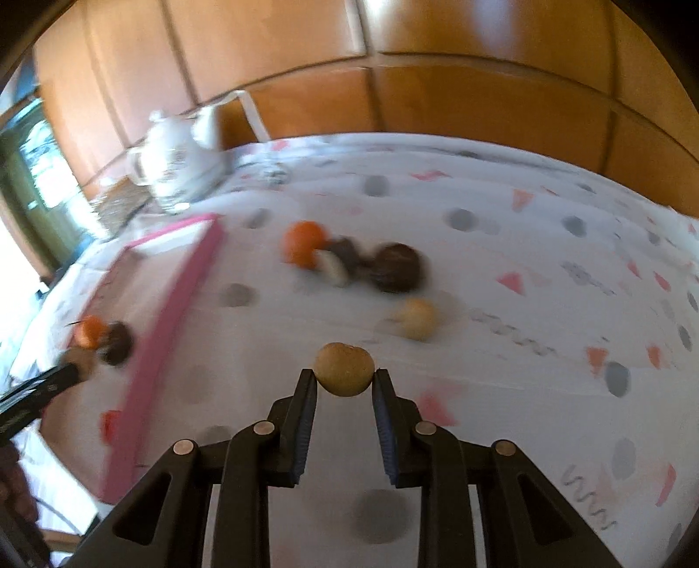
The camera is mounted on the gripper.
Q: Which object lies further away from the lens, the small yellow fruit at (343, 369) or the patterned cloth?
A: The patterned cloth
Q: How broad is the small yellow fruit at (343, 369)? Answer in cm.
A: 2.6 cm
